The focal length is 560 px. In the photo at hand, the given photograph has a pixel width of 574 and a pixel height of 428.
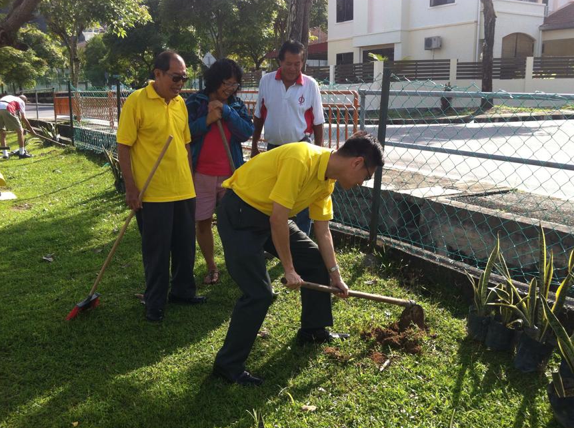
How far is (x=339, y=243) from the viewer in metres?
5.40

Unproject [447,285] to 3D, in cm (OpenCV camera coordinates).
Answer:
(124, 56, 429)

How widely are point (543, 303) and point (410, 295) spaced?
158 cm

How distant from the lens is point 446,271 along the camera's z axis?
4.29m

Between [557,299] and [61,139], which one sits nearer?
[557,299]

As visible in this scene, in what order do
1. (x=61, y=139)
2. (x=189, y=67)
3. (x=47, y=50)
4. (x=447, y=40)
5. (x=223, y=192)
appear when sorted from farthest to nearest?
(x=47, y=50) → (x=189, y=67) → (x=447, y=40) → (x=61, y=139) → (x=223, y=192)

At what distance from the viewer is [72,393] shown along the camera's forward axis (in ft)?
10.2

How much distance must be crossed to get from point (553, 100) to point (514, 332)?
151 centimetres

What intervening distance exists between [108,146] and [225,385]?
30.6 ft

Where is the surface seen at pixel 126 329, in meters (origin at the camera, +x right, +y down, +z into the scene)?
(-1.12, 0.81, 3.88)

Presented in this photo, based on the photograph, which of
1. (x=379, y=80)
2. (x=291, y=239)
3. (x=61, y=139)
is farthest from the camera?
(x=379, y=80)

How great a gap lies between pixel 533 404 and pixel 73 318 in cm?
304

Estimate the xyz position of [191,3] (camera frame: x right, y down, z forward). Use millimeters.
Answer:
(-3940, -8712, 23182)

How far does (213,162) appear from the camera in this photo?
4467 mm

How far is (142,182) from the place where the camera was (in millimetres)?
3916

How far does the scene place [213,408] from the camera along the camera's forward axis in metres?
2.96

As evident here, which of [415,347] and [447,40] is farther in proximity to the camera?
[447,40]

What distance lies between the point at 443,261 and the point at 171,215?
2.15 metres

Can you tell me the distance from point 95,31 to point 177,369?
6230 centimetres

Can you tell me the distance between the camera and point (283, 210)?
9.29 feet

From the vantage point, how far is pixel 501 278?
396 centimetres

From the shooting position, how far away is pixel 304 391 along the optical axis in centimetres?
311

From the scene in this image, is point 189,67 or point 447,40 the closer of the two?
point 447,40
